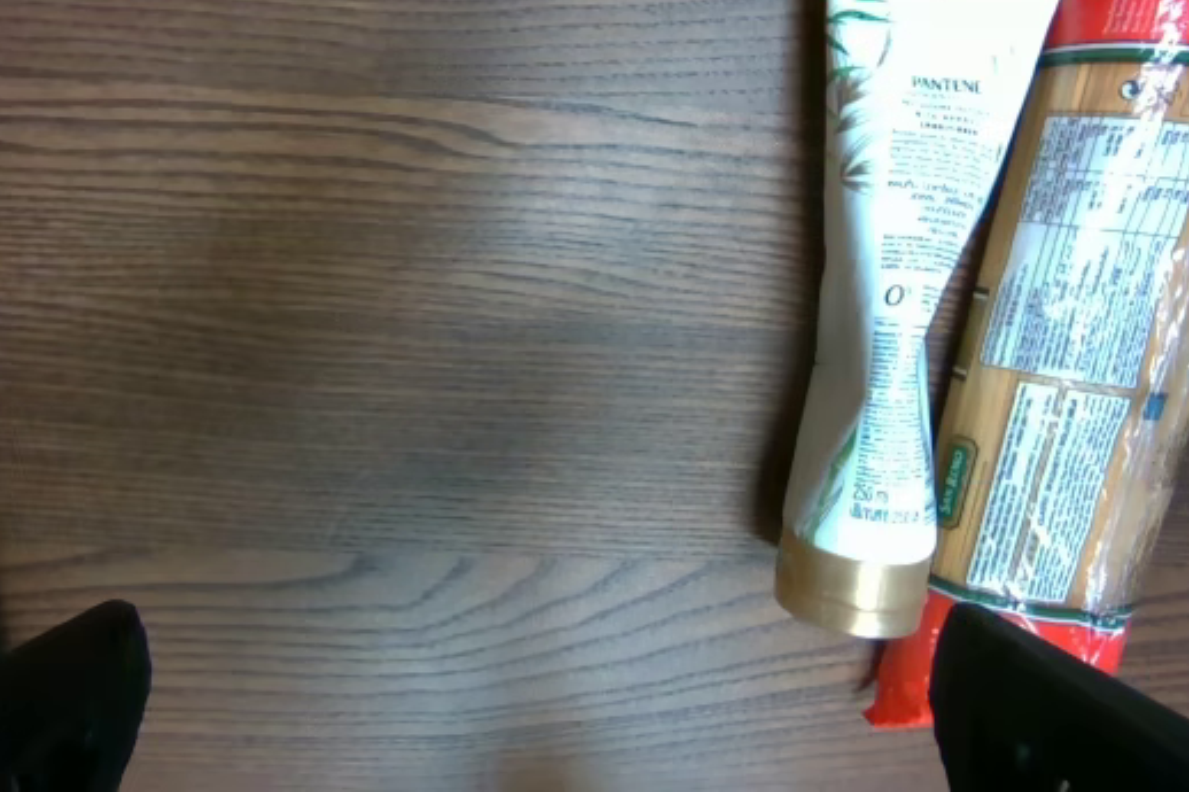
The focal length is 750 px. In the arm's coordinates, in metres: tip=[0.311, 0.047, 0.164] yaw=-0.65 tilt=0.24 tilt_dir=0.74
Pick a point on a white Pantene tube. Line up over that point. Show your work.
White Pantene tube: at (935, 26)
Going straight down, the gripper lands at: (505, 370)
Gap right in the picture ≈ 0.126 m
Gap up in the picture ≈ 0.110 m
Picture right, in the arm's axes = (cos(yaw), sin(yaw)) = (cos(-0.65), sin(-0.65)) = (0.796, -0.605)
Picture up, in the arm's axes = (-sin(yaw), cos(yaw)) = (0.605, 0.796)
Move = gap right × picture right + gap up × picture up = 0.126 × (0.796, -0.605) + 0.110 × (0.605, 0.796) = (0.167, 0.011) m
Goal = tip + move = (0.311, 0.047) + (0.167, 0.011) = (0.478, 0.058) m
Length of the move = √(0.167² + 0.011²) = 0.167 m
Lined up to begin with (within 0.02 m)? 0.167 ≥ 0.02, so no
